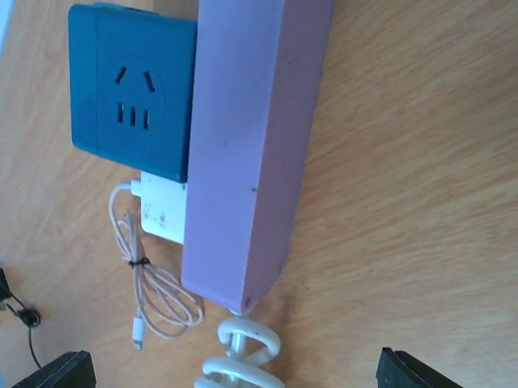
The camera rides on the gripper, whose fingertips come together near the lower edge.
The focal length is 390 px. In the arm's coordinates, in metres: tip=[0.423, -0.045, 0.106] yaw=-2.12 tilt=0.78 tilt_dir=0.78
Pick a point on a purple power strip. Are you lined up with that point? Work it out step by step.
Purple power strip: pixel (260, 49)
Going straight down, the gripper lands at: (394, 269)
Offset right in the picture ≈ -0.031 m
Offset up in the picture ≈ 0.081 m
Picture right, in the arm's axes = (cos(yaw), sin(yaw)) = (cos(-2.12), sin(-2.12)) = (-0.522, -0.853)
Picture up, in the arm's axes = (-sin(yaw), cos(yaw)) = (0.853, -0.522)
Move = offset right × picture right + offset up × picture up = -0.031 × (-0.522, -0.853) + 0.081 × (0.853, -0.522) = (0.085, -0.016) m
Goal = tip + move = (0.423, -0.045) + (0.085, -0.016) = (0.508, -0.061) m
Distance to move = √(0.085² + (-0.016)²) = 0.086 m
Lined up (within 0.02 m)? 0.086 ≥ 0.02, so no
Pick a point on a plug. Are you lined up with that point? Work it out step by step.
Plug: pixel (131, 56)
Going straight down, the gripper lands at: (394, 269)
Offset right in the picture ≈ -0.081 m
Offset up in the picture ≈ 0.082 m
Picture right, in the arm's axes = (cos(yaw), sin(yaw)) = (cos(-2.12), sin(-2.12)) = (-0.522, -0.853)
Picture up, in the arm's axes = (-sin(yaw), cos(yaw)) = (0.853, -0.522)
Move = offset right × picture right + offset up × picture up = -0.081 × (-0.522, -0.853) + 0.082 × (0.853, -0.522) = (0.112, 0.026) m
Goal = tip + move = (0.423, -0.045) + (0.112, 0.026) = (0.535, -0.019) m
Distance to move = √(0.112² + 0.026²) = 0.115 m
Lined up (within 0.02 m)? 0.115 ≥ 0.02, so no
